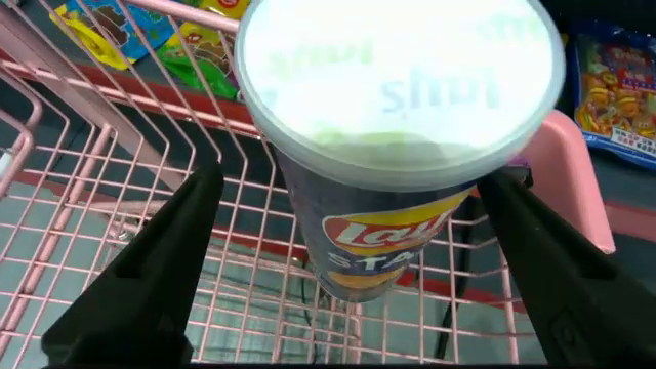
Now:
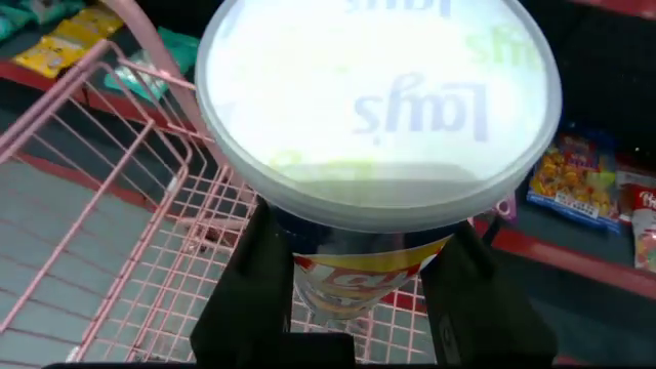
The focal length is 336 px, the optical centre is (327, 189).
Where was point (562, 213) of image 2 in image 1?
[624, 157]
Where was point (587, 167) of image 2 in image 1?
[647, 89]
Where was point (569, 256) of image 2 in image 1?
[631, 216]
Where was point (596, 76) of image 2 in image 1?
out of view
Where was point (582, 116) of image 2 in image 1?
[632, 18]
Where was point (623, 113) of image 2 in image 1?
out of view
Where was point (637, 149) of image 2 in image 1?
out of view
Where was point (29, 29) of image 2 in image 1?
out of view
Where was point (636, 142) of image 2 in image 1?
out of view
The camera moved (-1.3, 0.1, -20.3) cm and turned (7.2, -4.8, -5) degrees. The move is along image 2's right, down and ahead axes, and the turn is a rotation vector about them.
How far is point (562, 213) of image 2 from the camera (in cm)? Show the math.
In image 1: (624, 157)
Lens distortion: small
With the camera's turn undone = (624, 157) rotated by (-7.2, 4.8, 5) degrees = (678, 228)
Parallax in x = 678 - 562 = 116 px
Pixels from centre = 678 - 327 = 351 px
Depth = (focal length × move right - pixels from centre × move ahead) / parallax = (336 × (-1.3) - 351 × (-20.3)) / 116 = (-436.8 - (-7125.3)) / 116 = 6688.5 / 116 = 57.7 cm
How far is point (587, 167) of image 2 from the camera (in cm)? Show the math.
In image 1: (647, 89)
Lens distortion: small
With the camera's turn undone = (647, 89) rotated by (-7.2, 4.8, 5) degrees = (703, 158)
Parallax in x = 703 - 587 = 116 px
Pixels from centre = 703 - 327 = 376 px
Depth = (focal length × move right - pixels from centre × move ahead) / parallax = (336 × (-1.3) - 376 × (-20.3)) / 116 = (-436.8 - (-7632.8)) / 116 = 7196 / 116 = 62.0 cm
